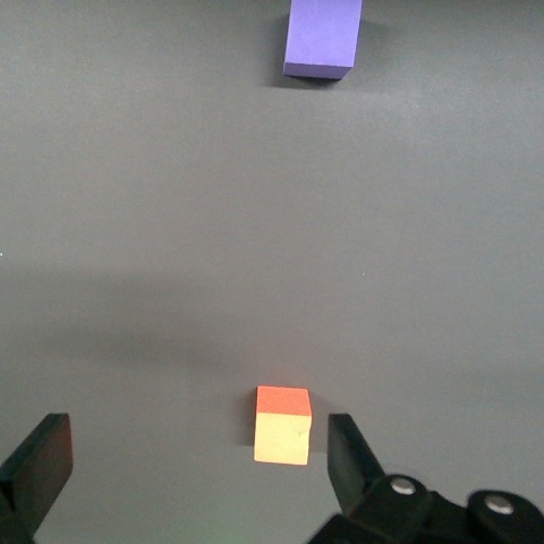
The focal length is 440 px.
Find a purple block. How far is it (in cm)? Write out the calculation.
Location: (323, 25)
Opposite edges: (288, 33), (356, 41)
Size in pixels = sqrt((356 - 288)**2 + (41 - 33)**2) = 68 px
Actual size ~ 5.9 cm
Distance = focal length * actual size / size in pixels = 440 * 5.9 / 68 = 38.2 cm
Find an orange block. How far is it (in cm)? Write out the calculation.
Location: (282, 425)
Opposite edges: (281, 462), (285, 388)
Size in pixels = sqrt((285 - 281)**2 + (462 - 388)**2) = 74 px
Actual size ~ 8.2 cm
Distance = focal length * actual size / size in pixels = 440 * 8.2 / 74 = 48.8 cm
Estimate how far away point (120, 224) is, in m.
0.50
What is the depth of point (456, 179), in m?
0.45
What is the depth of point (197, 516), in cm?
58.8
